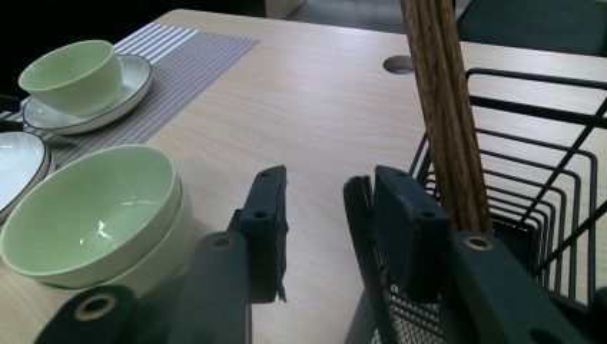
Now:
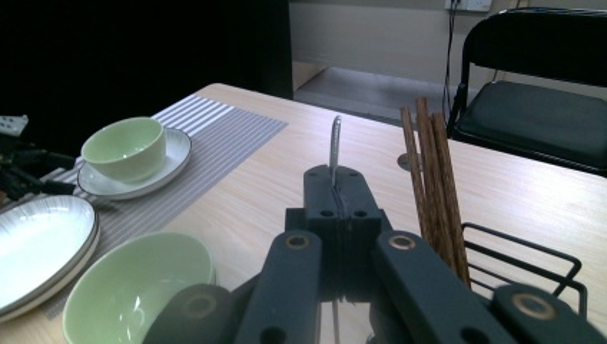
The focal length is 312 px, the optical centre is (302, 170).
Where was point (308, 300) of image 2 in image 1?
on the gripper
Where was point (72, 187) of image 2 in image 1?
[19, 124]
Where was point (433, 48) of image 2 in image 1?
out of view
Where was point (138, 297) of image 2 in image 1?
[100, 221]
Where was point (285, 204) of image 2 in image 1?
[262, 119]
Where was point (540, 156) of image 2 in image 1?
hidden
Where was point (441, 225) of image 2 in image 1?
[441, 74]
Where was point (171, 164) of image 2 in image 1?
[130, 92]
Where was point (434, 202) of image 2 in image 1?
[431, 42]
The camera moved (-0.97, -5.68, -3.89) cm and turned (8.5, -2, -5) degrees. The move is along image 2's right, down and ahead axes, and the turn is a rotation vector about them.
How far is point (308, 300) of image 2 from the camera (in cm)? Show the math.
In image 1: it moves with the camera, so can't triangulate
Estimated depth ≈ 5.3 cm
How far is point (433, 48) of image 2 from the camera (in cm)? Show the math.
In image 1: out of view, so can't triangulate
Estimated depth ≈ 147.3 cm
